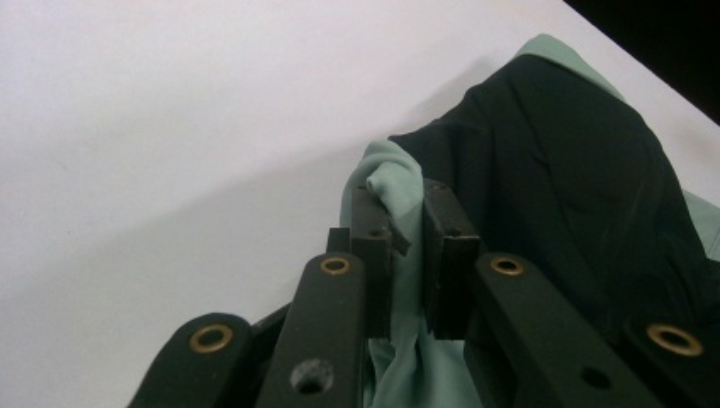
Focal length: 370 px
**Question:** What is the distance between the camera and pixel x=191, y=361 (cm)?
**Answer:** roughly 5.4 cm

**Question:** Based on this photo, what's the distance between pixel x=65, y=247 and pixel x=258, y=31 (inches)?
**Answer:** roughly 6.9 in

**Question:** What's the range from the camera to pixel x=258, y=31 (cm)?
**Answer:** roughly 24.9 cm

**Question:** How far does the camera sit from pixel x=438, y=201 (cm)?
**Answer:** roughly 10.1 cm

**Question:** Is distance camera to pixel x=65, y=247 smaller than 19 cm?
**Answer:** yes

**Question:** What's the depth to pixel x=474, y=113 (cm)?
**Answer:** roughly 23.7 cm

